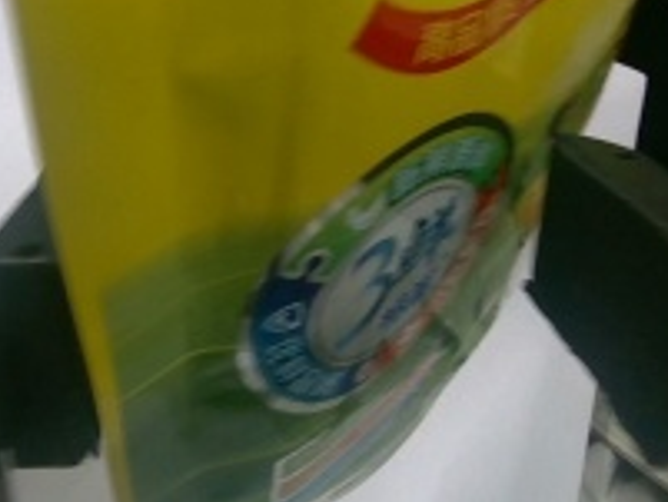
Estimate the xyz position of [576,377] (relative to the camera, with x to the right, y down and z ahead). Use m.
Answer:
(0.092, 0.048, 0.283)

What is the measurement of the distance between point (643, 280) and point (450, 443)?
0.554ft

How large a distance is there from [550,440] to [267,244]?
0.692ft

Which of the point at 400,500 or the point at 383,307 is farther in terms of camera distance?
the point at 400,500

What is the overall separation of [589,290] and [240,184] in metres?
0.052

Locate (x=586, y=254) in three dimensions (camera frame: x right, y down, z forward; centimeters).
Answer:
(3.3, 0.0, 9.6)

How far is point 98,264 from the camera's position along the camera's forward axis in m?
0.063

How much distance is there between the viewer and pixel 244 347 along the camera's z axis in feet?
0.265

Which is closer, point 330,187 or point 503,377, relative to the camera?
point 330,187

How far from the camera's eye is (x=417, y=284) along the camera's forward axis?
0.094m

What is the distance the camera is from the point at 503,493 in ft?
0.772

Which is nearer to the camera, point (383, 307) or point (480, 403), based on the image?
point (383, 307)

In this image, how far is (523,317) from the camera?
0.299m

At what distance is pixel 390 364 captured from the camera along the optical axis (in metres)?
0.103

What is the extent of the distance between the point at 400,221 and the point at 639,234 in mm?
28

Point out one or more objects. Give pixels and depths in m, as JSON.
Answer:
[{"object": "round blue-and-white seal", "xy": [377, 274], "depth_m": 0.086}]

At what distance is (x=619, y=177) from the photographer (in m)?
0.093

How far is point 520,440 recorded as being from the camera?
252 mm
